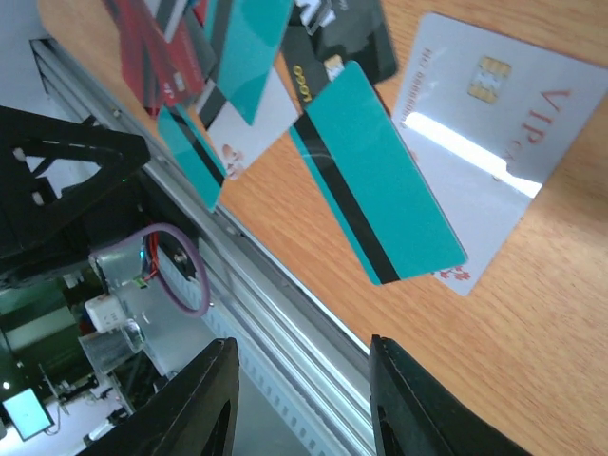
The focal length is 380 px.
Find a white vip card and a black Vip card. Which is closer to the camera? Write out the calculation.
White vip card: pixel (492, 108), depth ≈ 10.8 cm
Black Vip card: pixel (330, 33), depth ≈ 14.0 cm
Compare the depths: 10.8 < 14.0
Closer to the camera: white vip card
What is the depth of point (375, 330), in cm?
19.0
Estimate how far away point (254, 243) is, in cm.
27.8
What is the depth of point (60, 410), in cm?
286.5
